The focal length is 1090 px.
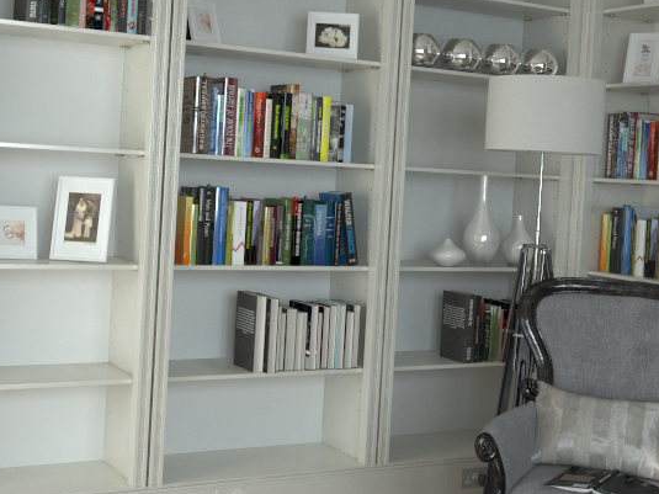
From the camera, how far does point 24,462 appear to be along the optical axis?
4.07m

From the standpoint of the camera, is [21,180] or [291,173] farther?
[291,173]

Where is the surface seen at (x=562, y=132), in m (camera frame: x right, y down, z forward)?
(0.82, -0.41, 3.87)

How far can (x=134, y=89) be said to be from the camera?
13.2 feet

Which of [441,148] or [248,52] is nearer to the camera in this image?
[248,52]

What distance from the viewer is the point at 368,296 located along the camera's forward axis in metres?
4.37

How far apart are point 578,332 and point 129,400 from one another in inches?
63.9

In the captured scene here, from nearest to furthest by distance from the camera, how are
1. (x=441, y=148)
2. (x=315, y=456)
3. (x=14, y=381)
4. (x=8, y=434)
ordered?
(x=14, y=381) → (x=8, y=434) → (x=315, y=456) → (x=441, y=148)

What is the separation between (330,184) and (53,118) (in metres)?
1.22

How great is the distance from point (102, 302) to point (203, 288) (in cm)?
42

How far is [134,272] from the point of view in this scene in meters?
3.97

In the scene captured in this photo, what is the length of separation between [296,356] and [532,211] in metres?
1.43

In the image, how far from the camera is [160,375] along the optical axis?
392cm

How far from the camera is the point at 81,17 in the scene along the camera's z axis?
3.70 meters

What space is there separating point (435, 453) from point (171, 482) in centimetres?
120

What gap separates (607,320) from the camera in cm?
387

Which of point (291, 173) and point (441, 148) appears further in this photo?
point (441, 148)

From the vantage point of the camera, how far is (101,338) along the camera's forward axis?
418 centimetres

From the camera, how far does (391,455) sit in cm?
457

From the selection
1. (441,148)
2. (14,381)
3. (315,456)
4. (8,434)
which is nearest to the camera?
(14,381)

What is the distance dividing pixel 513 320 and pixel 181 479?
1.37m

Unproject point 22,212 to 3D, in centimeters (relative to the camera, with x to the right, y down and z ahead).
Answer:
(-110, -12, 387)

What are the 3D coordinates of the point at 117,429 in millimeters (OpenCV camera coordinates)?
(-792, 679, 4096)
